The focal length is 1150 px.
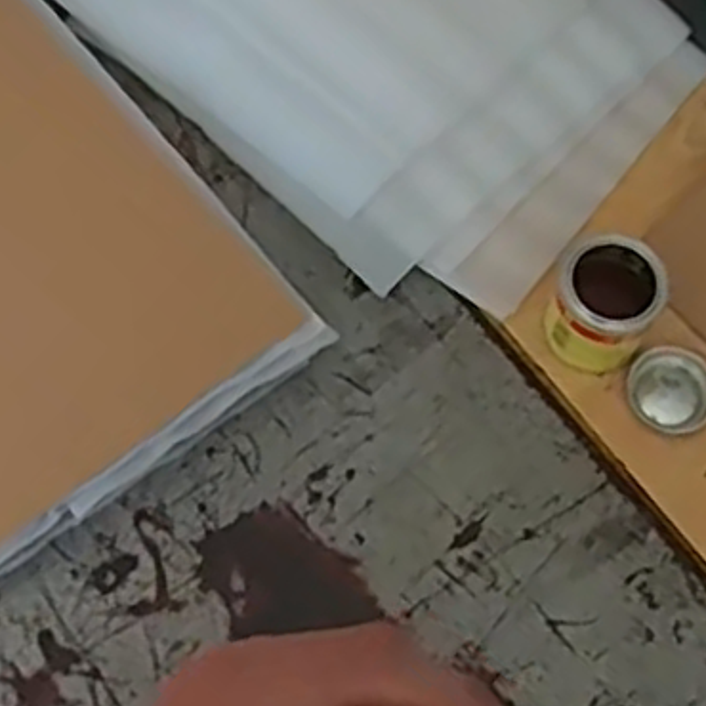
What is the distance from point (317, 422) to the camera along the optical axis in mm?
624

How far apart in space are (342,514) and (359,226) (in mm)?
159

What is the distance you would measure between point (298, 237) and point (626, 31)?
0.238m

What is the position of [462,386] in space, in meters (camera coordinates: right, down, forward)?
(0.061, 0.019, 0.634)

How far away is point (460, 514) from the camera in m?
0.604

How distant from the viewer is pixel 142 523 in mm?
600

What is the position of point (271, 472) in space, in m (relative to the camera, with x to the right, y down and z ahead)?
(-0.042, 0.063, 0.613)

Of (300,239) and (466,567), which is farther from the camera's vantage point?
(300,239)

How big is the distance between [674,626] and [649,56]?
343mm

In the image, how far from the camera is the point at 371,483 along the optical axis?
61.2 cm

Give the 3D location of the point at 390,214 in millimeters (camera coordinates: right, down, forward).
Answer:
(21, -77, 641)

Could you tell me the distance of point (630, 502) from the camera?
23.80 inches

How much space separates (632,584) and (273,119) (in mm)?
339

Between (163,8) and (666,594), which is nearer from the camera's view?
(666,594)

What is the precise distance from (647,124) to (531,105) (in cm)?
7.6

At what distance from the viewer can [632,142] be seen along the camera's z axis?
678 mm

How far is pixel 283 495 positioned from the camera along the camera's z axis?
60.9 cm

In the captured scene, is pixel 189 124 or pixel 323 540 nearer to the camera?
pixel 323 540

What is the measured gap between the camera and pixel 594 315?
1.950 ft

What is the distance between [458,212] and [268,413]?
15.4cm

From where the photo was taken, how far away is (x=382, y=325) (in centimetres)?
64.9
